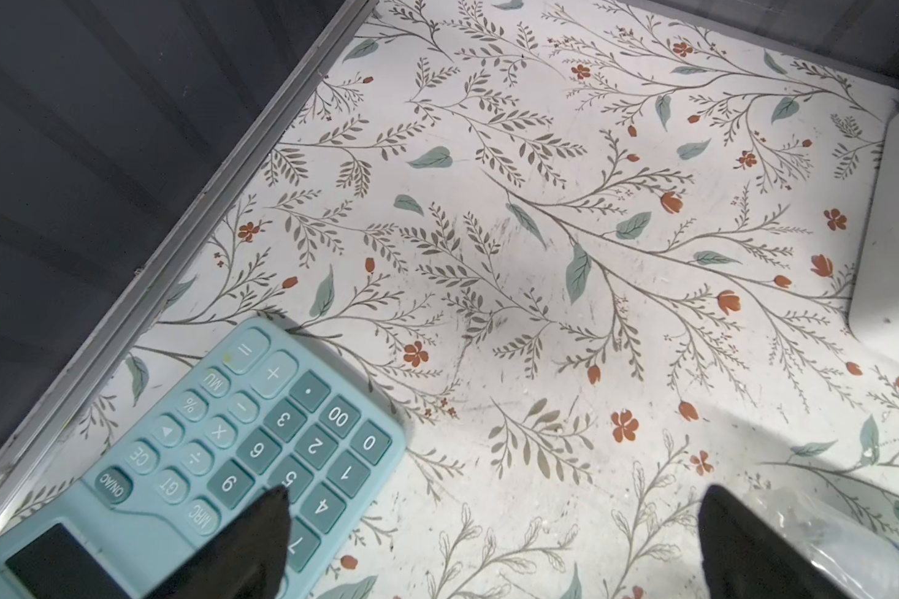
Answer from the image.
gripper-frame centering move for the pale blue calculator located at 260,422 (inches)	4.7 left and 2.8 down
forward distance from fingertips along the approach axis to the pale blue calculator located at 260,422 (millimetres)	100
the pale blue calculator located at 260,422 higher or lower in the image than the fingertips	higher
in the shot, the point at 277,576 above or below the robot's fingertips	below
